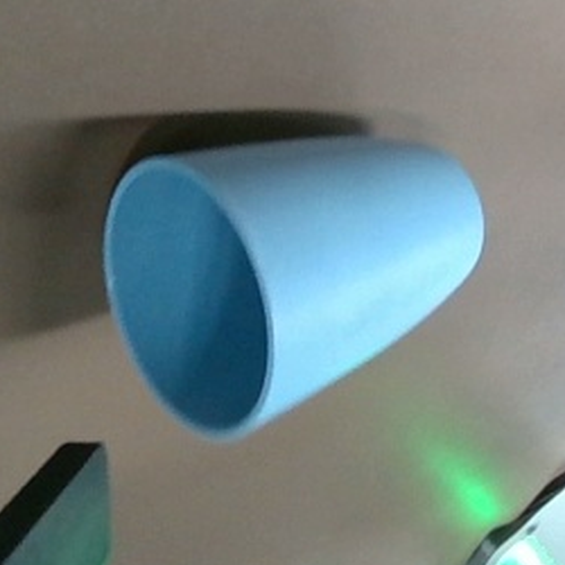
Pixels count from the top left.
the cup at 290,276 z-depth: 21.1 centimeters
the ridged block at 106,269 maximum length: can't see any ridged block
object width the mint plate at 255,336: no mint plate in view
